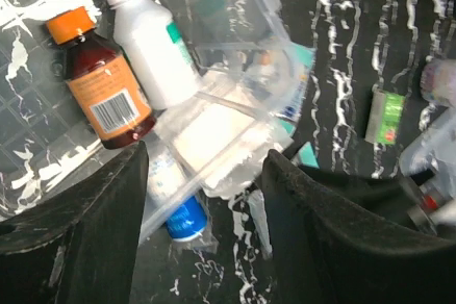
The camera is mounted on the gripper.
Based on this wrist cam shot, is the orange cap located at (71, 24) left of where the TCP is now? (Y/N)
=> Y.
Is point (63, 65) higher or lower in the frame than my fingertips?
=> Higher.
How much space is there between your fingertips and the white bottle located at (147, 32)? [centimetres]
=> 16 cm.
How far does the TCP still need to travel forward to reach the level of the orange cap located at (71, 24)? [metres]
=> 0.13 m.
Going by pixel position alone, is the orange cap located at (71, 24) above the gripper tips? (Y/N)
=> Y.
